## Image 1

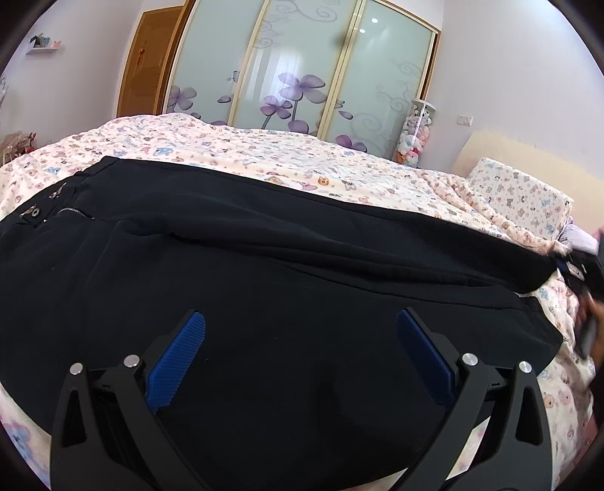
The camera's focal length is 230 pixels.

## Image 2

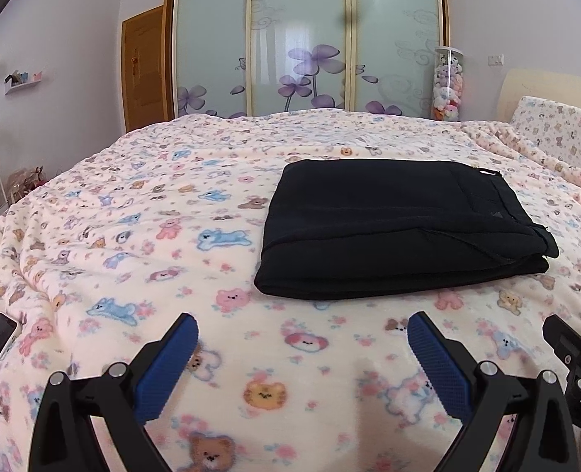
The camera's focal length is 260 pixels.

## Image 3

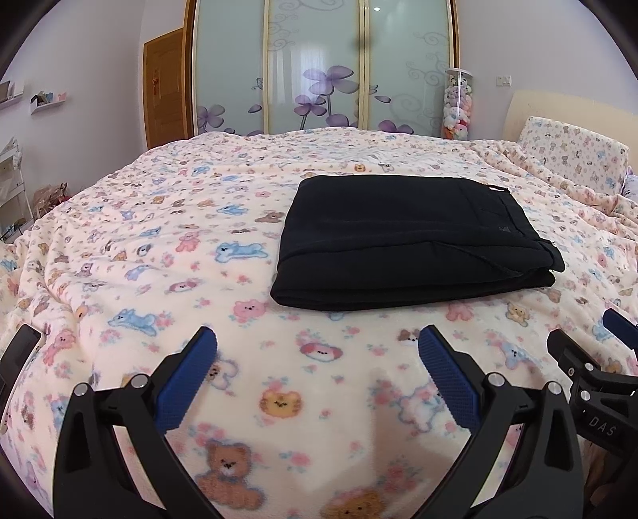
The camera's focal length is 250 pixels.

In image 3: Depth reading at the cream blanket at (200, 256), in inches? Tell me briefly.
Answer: Maybe 9.1 inches.
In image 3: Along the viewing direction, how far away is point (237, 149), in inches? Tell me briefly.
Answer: Depth: 29.0 inches.
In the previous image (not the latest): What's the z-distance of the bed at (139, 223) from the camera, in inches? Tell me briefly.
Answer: 11.0 inches, roughly.
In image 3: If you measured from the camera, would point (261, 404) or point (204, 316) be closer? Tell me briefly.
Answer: I'd say point (261, 404).
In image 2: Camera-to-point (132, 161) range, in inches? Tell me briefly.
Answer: About 21.4 inches.
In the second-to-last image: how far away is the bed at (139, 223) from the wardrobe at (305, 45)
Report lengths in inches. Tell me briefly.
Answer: Approximately 82.4 inches.
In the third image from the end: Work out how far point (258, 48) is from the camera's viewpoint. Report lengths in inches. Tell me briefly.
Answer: That's 57.7 inches.
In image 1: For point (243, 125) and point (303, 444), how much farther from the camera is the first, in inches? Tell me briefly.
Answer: Just about 69.5 inches.
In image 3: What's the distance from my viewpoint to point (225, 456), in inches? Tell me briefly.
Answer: The depth is 3.3 inches.
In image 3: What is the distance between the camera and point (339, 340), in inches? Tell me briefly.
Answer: Close to 6.2 inches.
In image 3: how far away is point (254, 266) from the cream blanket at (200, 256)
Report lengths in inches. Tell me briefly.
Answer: approx 2.5 inches
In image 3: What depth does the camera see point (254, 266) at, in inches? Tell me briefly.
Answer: The camera is 8.7 inches from point (254, 266).
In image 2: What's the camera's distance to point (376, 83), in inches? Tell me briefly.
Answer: Its depth is about 70.3 inches.
